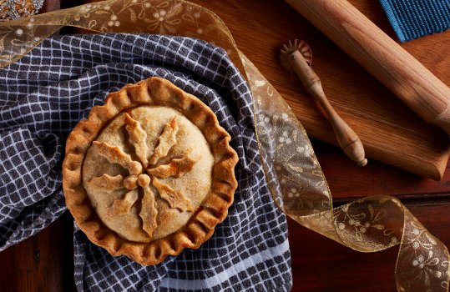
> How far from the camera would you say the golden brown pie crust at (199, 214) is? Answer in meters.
Approx. 1.042 meters
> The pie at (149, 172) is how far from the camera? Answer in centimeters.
Approx. 102.5 centimeters
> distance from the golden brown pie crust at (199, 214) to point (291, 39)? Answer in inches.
Approx. 10.7 inches
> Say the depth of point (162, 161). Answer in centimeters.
Approx. 103.0 centimeters
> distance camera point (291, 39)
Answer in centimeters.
Approx. 116.0 centimeters
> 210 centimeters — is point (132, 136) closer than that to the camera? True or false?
True
